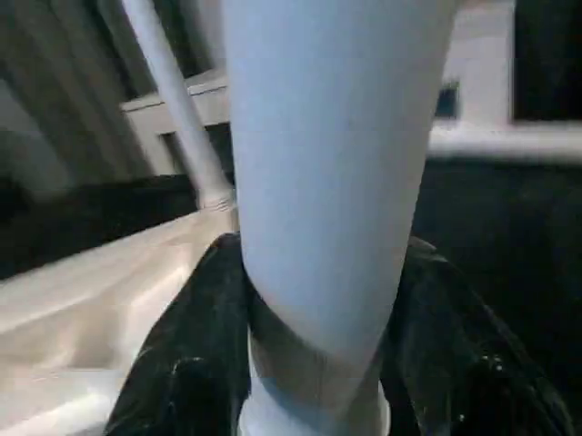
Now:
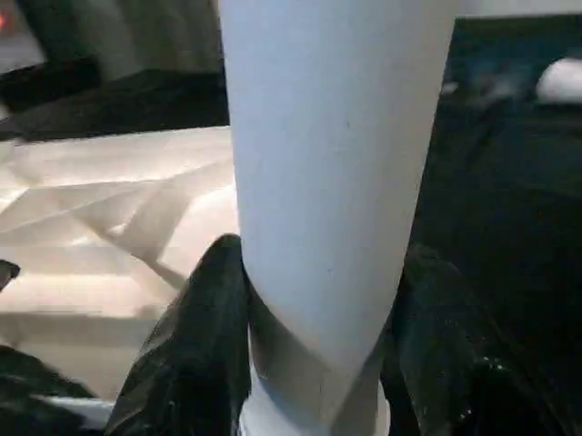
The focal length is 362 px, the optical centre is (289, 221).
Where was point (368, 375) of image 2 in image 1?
on the gripper
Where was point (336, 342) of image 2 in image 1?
moved
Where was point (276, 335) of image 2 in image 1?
on the gripper
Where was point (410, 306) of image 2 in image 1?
on the gripper
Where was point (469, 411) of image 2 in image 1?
on the gripper
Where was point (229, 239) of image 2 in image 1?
on the gripper
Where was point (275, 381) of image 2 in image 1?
on the gripper
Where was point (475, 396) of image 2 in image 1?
on the gripper
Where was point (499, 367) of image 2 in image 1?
on the gripper
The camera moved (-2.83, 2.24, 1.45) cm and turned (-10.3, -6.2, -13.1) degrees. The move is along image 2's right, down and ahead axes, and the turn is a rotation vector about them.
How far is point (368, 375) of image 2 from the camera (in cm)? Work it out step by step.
In image 1: it moves with the camera, so can't triangulate
Depth by eye ≈ 8.0 cm
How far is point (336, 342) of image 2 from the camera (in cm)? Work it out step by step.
In image 1: it moved, so can't triangulate
Depth by eye ≈ 7.1 cm
